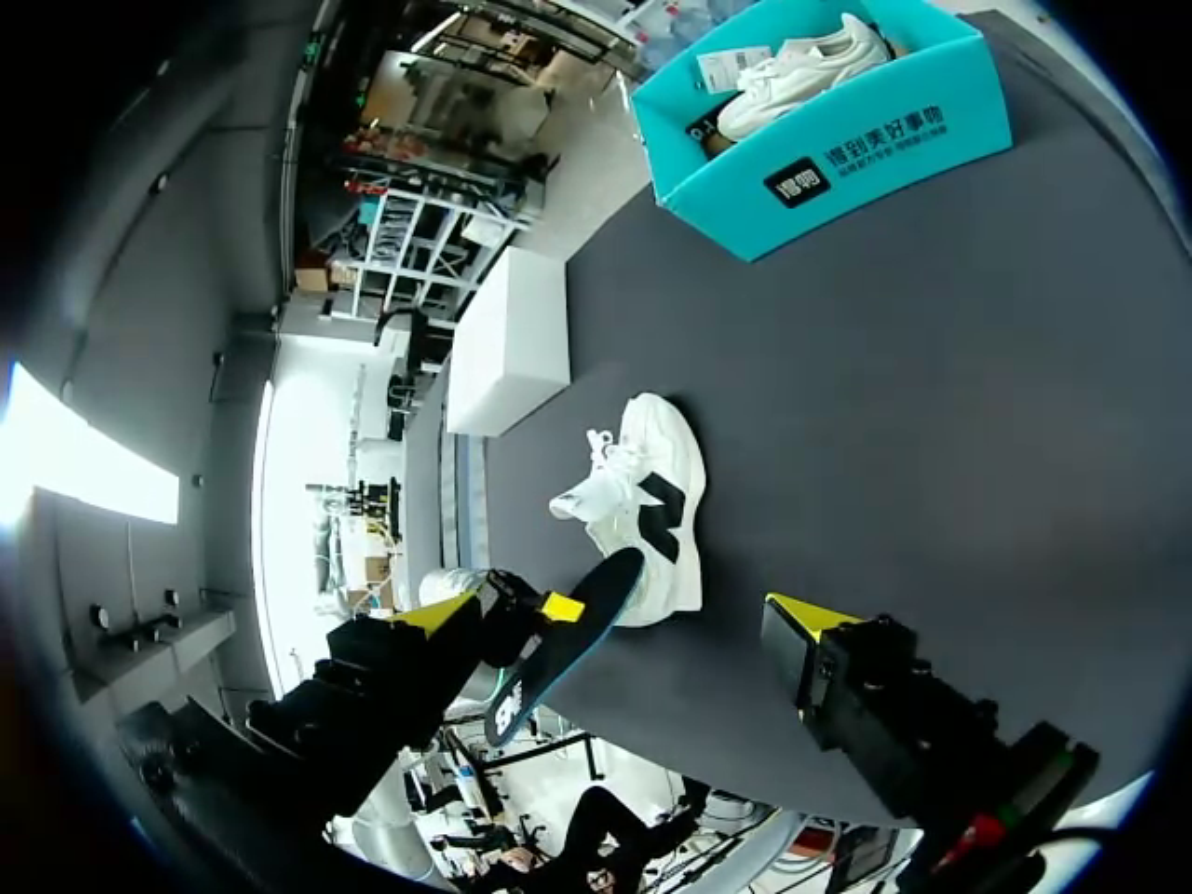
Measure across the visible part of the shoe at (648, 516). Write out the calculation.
Real size ≈ 25.0 cm
Edge pixels: (598, 432), (701, 605)
Size in the image = √((701 - 598)² + (605 - 432)²) = 201 px
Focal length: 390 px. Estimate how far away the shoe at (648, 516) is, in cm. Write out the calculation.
Distance = focal length × real size / size in the image = 390 × 25.0 / 201 = 48.5 cm
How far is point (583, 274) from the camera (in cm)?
72.9
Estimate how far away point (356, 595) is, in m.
3.551
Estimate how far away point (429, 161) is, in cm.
230.2
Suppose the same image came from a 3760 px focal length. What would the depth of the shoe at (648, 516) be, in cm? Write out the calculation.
Distance = focal length × real size / size in the image = 3760 × 25.0 / 201 = 467.7 cm
